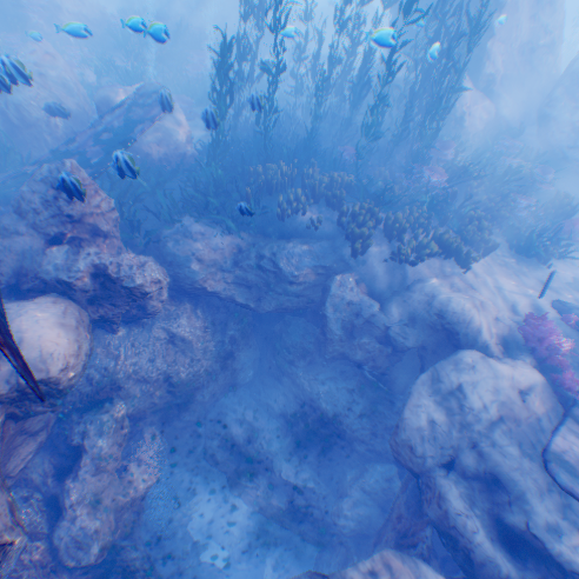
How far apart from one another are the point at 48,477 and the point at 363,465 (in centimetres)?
809

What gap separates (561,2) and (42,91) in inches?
953

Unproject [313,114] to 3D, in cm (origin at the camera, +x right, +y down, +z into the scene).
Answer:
(79, -586, 1328)

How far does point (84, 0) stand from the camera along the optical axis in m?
18.9

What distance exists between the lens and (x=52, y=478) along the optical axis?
717 cm

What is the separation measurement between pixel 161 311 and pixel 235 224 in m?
3.45

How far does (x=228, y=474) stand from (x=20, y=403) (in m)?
7.86

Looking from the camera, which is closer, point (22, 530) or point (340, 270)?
point (22, 530)

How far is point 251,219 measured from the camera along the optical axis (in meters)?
10.9

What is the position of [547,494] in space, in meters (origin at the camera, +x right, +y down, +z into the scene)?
(4.76, 3.81, 6.87)

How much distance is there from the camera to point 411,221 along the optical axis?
38.9 ft

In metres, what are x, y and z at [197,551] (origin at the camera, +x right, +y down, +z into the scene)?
(-3.39, 9.62, 13.00)

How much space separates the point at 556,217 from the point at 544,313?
7.32 metres

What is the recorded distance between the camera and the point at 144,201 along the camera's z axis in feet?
36.2

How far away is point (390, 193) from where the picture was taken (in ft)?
41.5

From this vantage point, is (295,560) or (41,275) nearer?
(41,275)

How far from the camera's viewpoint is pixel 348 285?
33.3ft

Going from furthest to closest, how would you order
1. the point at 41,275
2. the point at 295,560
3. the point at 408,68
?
the point at 408,68 → the point at 295,560 → the point at 41,275

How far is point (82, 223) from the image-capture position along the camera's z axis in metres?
8.09

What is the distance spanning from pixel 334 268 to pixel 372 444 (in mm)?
5114

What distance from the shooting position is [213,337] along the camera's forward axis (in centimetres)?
1074

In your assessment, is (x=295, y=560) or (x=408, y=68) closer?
(x=295, y=560)

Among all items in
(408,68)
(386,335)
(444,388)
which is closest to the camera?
(444,388)
